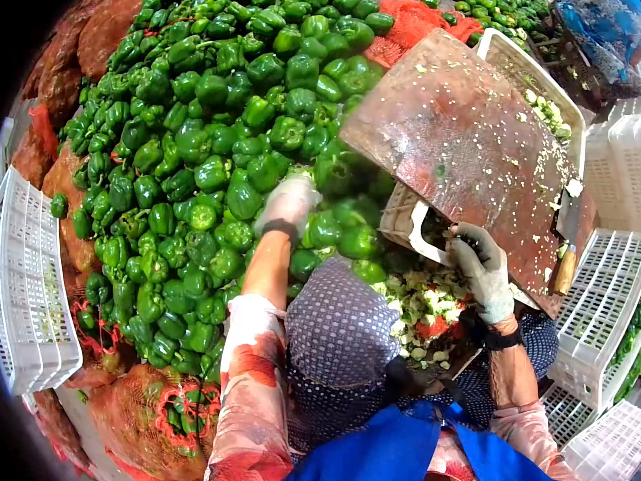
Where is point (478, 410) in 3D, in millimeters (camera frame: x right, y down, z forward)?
(278, 319, 311)

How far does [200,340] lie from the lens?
21.30 inches

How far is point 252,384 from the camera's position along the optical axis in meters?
0.21

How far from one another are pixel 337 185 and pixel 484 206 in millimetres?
293

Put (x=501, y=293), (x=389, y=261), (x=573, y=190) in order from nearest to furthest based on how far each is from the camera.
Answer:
(x=501, y=293) < (x=573, y=190) < (x=389, y=261)

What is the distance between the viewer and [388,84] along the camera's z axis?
0.29m

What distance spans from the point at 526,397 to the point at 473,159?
364mm

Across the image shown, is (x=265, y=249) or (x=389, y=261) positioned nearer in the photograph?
(x=265, y=249)

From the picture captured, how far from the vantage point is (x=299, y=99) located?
0.48 meters

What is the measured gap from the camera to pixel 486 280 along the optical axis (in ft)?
0.82

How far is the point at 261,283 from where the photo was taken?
32.1 cm

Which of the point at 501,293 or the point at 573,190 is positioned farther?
the point at 573,190

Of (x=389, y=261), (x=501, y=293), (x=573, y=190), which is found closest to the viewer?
(x=501, y=293)

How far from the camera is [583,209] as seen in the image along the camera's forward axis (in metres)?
0.29

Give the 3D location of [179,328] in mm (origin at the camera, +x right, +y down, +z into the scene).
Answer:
(-366, 213, 533)

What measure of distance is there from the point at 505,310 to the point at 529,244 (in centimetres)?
14.8

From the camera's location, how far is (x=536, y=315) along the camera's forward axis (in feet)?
1.21

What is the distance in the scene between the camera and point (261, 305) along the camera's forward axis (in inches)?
11.74

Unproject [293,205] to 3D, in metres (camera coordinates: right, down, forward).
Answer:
(-0.047, -0.060, 0.430)

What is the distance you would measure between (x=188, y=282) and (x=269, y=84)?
48.0cm

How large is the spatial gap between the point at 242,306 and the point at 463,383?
427 millimetres

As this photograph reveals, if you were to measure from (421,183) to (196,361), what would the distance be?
0.68 meters
